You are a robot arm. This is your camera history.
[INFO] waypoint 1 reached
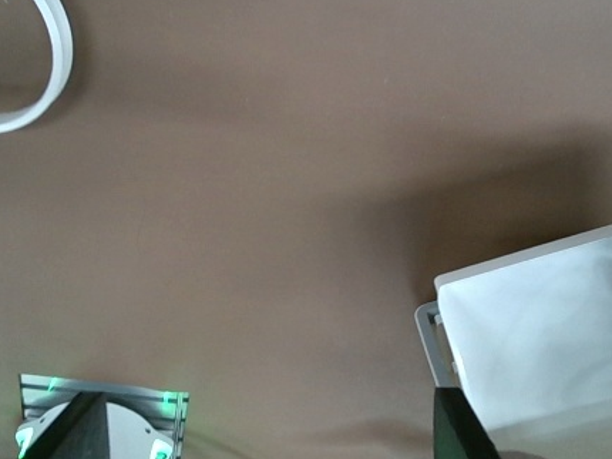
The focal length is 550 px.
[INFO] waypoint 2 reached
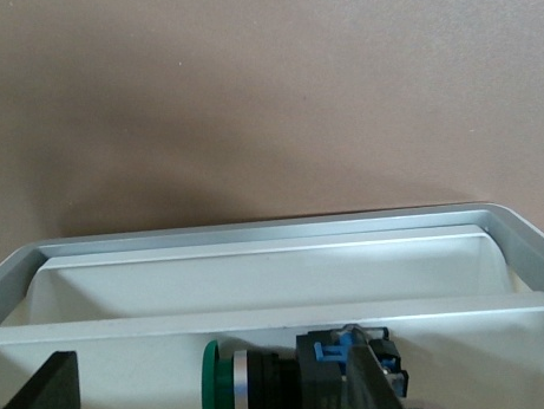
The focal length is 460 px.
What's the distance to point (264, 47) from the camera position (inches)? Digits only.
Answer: 9.2
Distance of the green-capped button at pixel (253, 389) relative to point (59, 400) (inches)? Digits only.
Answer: 2.7
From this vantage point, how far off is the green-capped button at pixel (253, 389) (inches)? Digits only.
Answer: 6.7
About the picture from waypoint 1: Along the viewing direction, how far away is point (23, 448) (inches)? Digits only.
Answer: 27.0
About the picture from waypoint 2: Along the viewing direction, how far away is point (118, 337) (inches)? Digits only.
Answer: 7.6
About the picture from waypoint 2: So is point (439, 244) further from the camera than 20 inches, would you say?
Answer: No.
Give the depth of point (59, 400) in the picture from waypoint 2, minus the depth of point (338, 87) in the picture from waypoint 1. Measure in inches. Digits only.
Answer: -13.0
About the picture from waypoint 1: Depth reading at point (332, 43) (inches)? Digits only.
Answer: 17.4
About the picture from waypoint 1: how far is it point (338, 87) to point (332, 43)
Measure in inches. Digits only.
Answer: 1.5
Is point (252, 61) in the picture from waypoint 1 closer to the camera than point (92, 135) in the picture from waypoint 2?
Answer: No.
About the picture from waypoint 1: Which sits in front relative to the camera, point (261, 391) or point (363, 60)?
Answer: point (363, 60)
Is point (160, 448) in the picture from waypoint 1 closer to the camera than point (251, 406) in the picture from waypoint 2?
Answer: No.
